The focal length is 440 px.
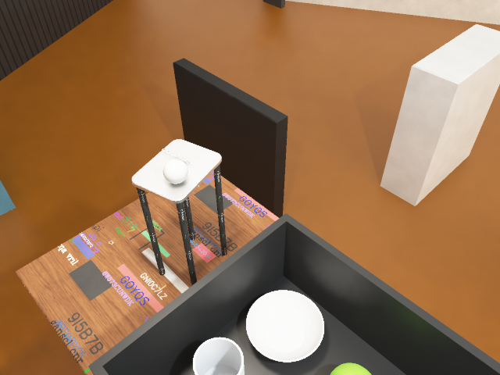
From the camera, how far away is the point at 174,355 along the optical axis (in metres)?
0.736

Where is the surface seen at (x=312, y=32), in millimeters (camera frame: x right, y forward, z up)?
(459, 3255, 1146)

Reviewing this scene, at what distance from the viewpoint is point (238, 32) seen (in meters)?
3.274

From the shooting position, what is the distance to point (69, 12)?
10.770 feet

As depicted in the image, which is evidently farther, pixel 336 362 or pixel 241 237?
pixel 241 237

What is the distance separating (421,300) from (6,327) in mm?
1515

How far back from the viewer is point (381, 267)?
1745 millimetres

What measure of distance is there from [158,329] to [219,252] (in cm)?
30.8

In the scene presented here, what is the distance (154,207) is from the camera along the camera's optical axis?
41.31 inches

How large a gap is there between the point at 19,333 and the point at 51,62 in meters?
2.035

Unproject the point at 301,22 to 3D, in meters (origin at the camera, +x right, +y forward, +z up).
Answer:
(0.393, 3.383, 1.269)

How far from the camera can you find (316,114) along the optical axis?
250.3 centimetres

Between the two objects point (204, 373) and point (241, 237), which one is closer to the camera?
point (204, 373)

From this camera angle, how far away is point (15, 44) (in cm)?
287.6

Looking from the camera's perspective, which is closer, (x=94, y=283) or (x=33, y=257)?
(x=94, y=283)

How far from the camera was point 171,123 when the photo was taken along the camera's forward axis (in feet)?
8.071

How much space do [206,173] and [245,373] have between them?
0.350m
